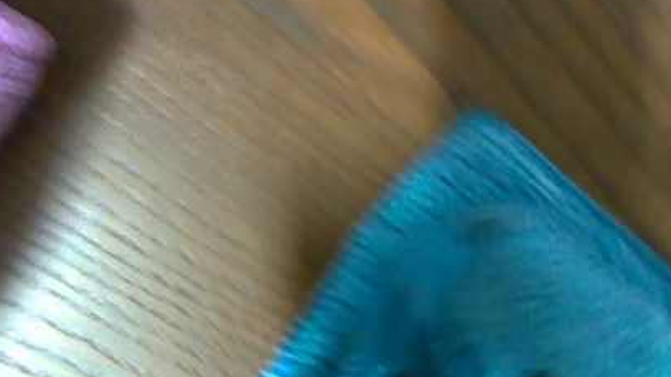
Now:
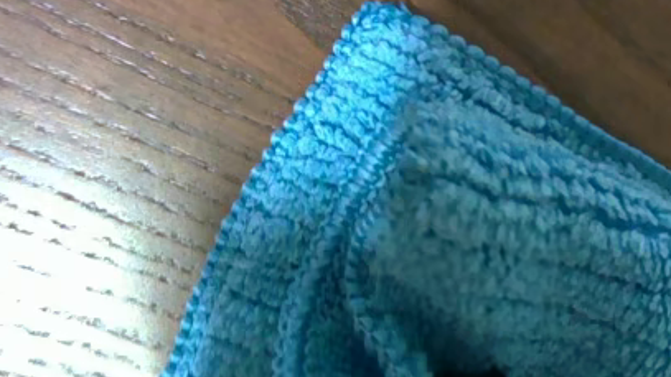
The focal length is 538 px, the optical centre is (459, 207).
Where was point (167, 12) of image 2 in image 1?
[402, 116]
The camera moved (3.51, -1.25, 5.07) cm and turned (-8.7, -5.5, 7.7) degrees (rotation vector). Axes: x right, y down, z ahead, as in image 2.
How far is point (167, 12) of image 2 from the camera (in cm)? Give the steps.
Match in image 1: (402, 116)
Lens distortion: small
With the camera's turn undone = (402, 116) rotated by (8.7, 5.5, -7.7) degrees = (435, 36)
Parallax in x = 435 − 167 = 268 px
Pixels from centre = 435 − 459 = -24 px
Depth = (focal length × move right − pixels from centre × move ahead) / parallax = (538 × 3.51 − (-24) × 5.07) / 268 = (1888.38 − (-121.68)) / 268 = 2010.06 / 268 = 7.5 cm
